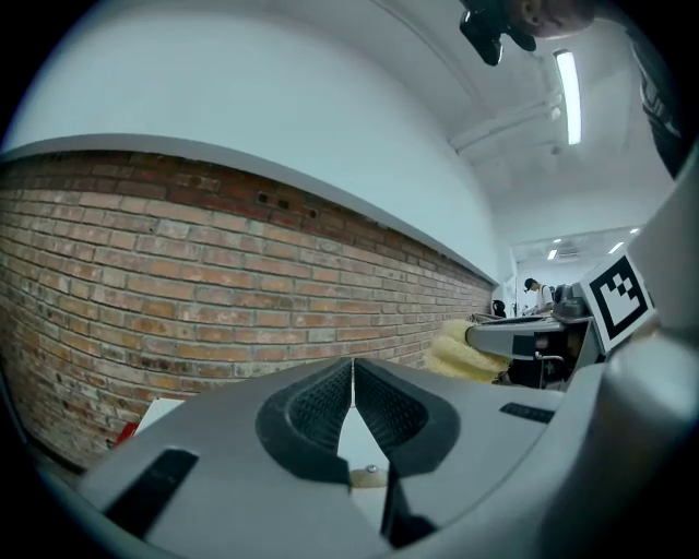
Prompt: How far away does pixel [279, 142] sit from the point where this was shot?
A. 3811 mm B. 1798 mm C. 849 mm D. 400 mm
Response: D

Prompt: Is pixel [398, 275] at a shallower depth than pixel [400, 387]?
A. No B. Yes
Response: A

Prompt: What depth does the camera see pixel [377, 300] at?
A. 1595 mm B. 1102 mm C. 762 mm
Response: C

